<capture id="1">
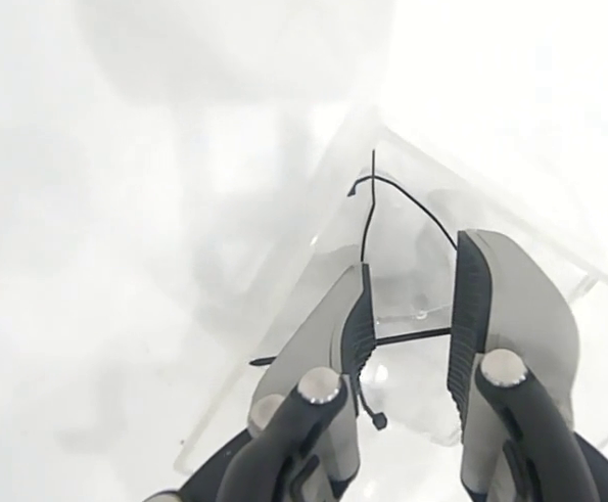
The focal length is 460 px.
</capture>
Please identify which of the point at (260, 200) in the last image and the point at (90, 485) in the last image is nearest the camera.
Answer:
the point at (260, 200) in the last image
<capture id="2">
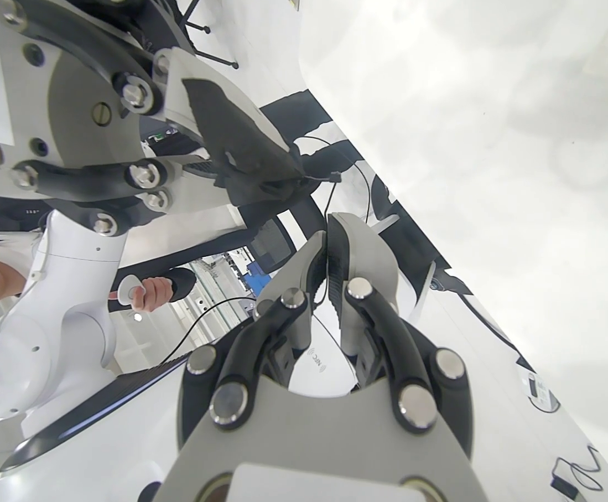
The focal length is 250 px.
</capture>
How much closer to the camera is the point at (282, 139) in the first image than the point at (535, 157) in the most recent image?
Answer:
7.9 cm
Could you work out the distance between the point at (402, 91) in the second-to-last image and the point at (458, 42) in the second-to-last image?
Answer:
1.9 cm
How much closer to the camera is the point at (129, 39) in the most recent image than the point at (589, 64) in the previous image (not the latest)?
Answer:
2.4 cm
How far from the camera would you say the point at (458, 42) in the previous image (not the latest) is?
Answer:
11.2 cm
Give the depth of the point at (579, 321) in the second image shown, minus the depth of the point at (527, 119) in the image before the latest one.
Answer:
14.4 cm
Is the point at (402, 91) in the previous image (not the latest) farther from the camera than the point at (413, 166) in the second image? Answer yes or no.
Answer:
no
